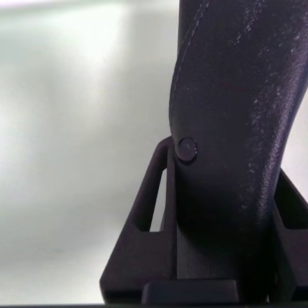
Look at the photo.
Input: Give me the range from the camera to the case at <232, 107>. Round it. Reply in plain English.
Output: The distance between the lens and the case at <232, 107> is 8 cm.
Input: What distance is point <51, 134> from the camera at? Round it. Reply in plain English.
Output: The photo places point <51, 134> at a depth of 22 cm.
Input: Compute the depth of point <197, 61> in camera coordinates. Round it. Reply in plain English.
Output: The estimated depth of point <197, 61> from the camera is 8 cm.
